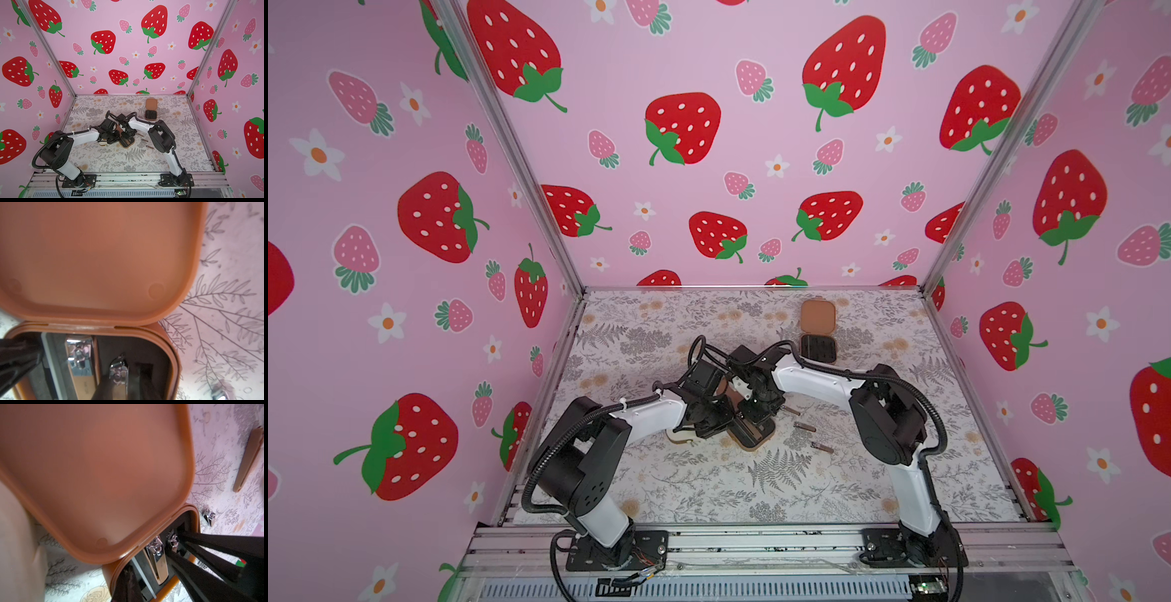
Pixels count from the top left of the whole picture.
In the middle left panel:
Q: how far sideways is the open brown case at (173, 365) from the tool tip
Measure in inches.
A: right: 1.1 inches
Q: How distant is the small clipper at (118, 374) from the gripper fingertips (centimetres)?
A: ~1.6 centimetres
